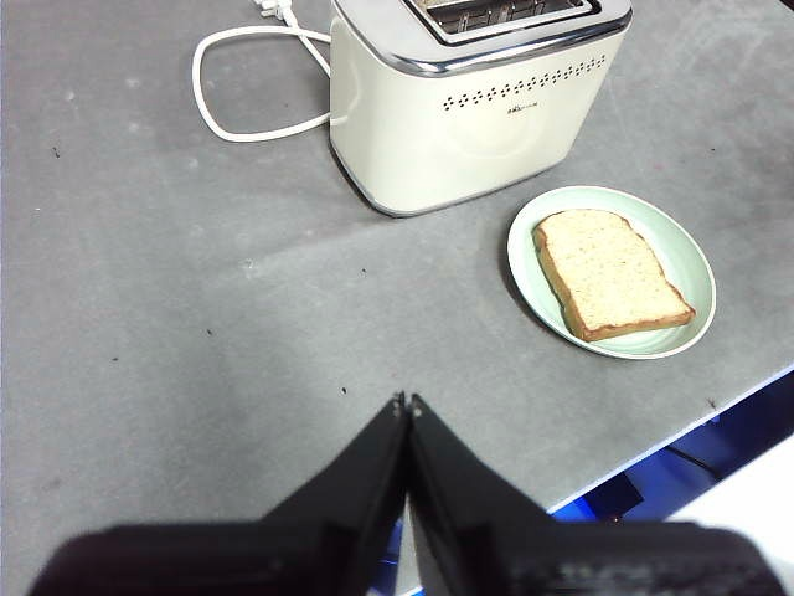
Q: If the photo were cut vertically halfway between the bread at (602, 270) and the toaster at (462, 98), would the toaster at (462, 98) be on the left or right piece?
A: Left
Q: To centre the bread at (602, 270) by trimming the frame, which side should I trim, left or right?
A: Left
